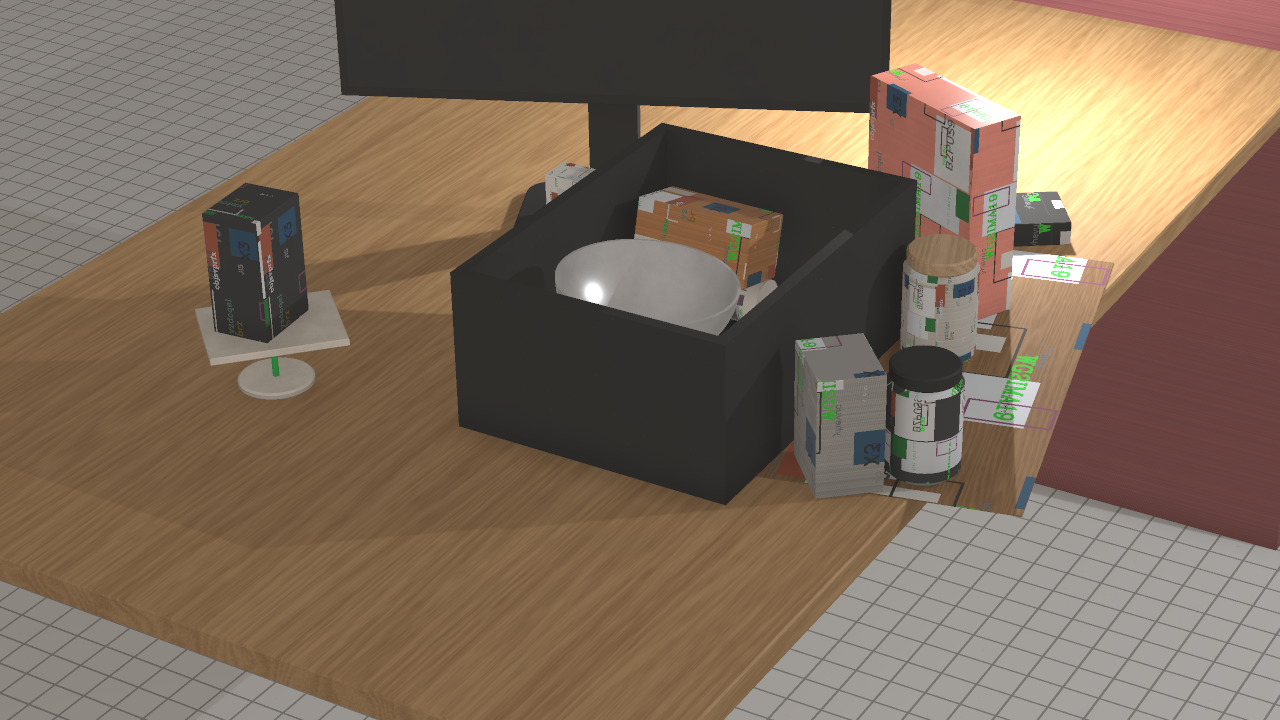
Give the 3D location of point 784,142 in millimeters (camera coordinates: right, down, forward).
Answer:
(174, -262, 3180)

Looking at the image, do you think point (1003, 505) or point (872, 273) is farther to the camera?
point (872, 273)

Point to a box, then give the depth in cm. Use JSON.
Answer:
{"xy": [714, 230], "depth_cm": 270.1}

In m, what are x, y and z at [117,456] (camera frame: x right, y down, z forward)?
(-0.507, 0.094, 2.561)

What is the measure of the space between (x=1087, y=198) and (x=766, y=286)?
19.28 inches

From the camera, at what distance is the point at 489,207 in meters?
3.035

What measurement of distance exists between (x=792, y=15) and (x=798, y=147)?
1.148 feet

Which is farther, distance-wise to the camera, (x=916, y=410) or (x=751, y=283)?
(x=751, y=283)

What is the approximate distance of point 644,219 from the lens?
274.0 cm

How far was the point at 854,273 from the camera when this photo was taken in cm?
259.7

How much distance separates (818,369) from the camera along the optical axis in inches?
95.67

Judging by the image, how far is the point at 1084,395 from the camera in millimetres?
3788

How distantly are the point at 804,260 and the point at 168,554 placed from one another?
2.503 feet

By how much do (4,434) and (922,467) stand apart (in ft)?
2.954

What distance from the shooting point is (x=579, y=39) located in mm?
2881

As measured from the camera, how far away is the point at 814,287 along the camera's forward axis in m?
2.521

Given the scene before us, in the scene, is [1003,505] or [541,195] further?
[541,195]

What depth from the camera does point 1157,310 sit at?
366.4 centimetres
